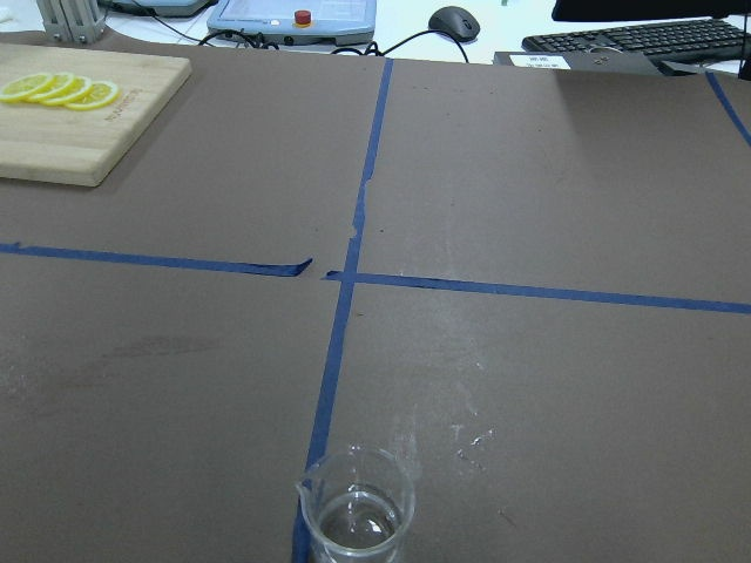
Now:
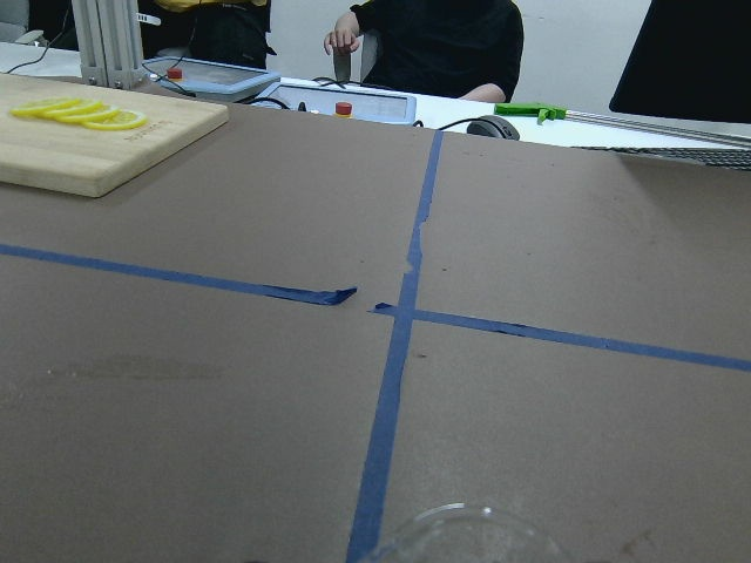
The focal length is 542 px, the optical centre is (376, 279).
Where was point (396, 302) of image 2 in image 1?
[342, 267]
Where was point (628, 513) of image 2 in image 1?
[484, 419]
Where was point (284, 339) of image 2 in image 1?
[259, 311]
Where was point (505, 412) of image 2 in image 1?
[414, 354]
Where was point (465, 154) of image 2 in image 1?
[411, 88]
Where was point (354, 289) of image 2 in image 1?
[310, 259]
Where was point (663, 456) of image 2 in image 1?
[518, 377]
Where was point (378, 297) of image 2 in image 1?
[329, 264]
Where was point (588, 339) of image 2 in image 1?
[485, 286]
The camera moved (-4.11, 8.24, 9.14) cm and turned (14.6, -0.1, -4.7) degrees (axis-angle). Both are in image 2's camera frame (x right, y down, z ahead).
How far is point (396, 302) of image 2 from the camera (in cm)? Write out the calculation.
Match in image 1: (342, 267)
Lens distortion: small
With the camera's turn undone = (342, 267) rotated by (-14.6, 0.1, 4.7) degrees = (337, 404)
Disparity in y = 404 - 302 = 102 px
Pixels from centre = 404 - 279 = 125 px
Depth = (focal length * move down - pixels from centre * move ahead) / disparity = (542 * 8.24 - 125 * 9.14) / 102 = (4466.08 - 1142.5) / 102 = 3323.58 / 102 = 32.6 cm
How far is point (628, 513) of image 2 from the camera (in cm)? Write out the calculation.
Match in image 1: (484, 419)
Lens distortion: small
With the camera's turn undone = (484, 419) rotated by (-14.6, 0.1, 4.7) degrees = (478, 590)
Disparity in x = 478 - 628 = -150 px
Pixels from centre = 478 - 376 = 102 px
Depth = (focal length * move right - pixels from centre * move ahead) / disparity = (542 * (-4.11) - 102 * 9.14) / (-150) = (-2227.62 - 932.28) / (-150) = -3159.9 / (-150) = 21.1 cm
